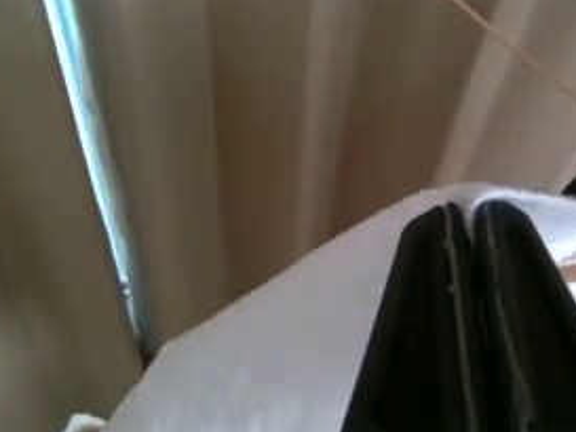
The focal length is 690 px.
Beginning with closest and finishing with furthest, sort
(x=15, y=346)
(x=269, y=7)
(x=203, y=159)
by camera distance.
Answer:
(x=269, y=7), (x=203, y=159), (x=15, y=346)

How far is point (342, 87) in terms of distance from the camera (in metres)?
0.756

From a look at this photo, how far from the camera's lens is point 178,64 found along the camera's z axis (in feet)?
2.185

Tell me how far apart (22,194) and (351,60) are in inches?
14.11

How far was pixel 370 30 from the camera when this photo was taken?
2.296 ft

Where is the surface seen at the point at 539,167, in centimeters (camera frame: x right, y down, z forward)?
(37.5, -7.4, 98.8)

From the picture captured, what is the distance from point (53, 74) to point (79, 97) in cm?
3.3

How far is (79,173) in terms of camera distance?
2.413 feet

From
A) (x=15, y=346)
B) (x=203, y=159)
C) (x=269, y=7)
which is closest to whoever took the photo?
(x=269, y=7)

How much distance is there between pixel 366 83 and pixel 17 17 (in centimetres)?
34.1

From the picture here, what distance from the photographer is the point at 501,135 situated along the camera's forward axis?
2.966 ft

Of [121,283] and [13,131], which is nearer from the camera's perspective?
[13,131]

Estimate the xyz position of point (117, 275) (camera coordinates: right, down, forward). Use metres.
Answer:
(-0.204, 0.074, 0.898)

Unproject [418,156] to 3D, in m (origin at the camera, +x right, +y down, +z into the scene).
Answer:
(0.174, -0.078, 0.900)

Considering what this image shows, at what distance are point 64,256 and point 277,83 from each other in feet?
1.072

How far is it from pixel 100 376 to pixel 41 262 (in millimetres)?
337

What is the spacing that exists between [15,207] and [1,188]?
0.030 metres

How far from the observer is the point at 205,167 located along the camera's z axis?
2.675 feet

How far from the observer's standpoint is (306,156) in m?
0.821

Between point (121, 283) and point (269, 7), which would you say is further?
point (121, 283)

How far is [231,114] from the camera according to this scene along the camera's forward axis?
761 mm

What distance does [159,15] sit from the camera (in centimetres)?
61.6
